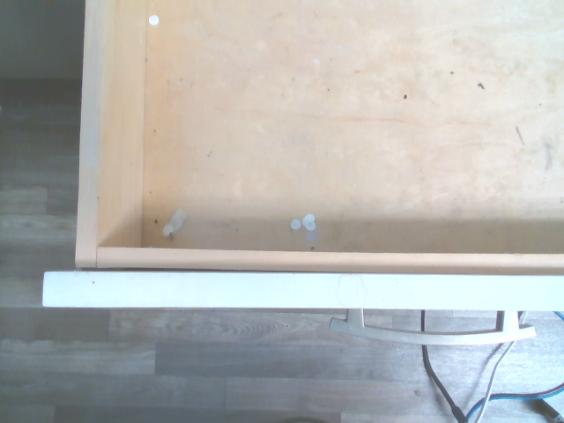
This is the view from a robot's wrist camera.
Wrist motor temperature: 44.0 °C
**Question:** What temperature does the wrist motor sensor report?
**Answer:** The wrist motor sensor reports 44.0 °C.

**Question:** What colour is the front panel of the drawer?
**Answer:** The front panel of the drawer is white.

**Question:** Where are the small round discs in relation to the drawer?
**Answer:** The small round discs are in the drawer.

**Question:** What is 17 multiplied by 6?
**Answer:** 17 multiplied by 6 is 102.

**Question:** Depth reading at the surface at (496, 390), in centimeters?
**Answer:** 109.9 cm

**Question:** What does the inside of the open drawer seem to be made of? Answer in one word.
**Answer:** Wood

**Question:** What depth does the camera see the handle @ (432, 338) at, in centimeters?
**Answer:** 35.8 cm

